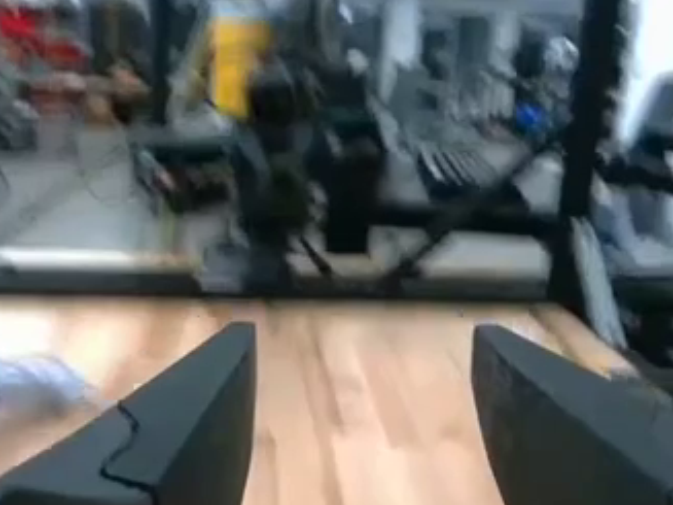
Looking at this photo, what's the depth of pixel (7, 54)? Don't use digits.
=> three hundred fifty-eight centimetres
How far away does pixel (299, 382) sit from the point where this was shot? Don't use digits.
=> fifty-four centimetres
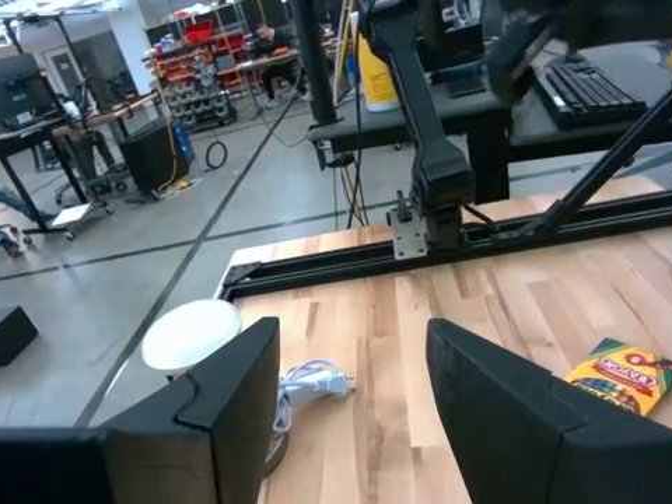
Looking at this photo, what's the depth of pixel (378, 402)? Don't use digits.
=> fifty centimetres
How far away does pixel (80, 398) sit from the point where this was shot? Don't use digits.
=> one hundred ninety-nine centimetres
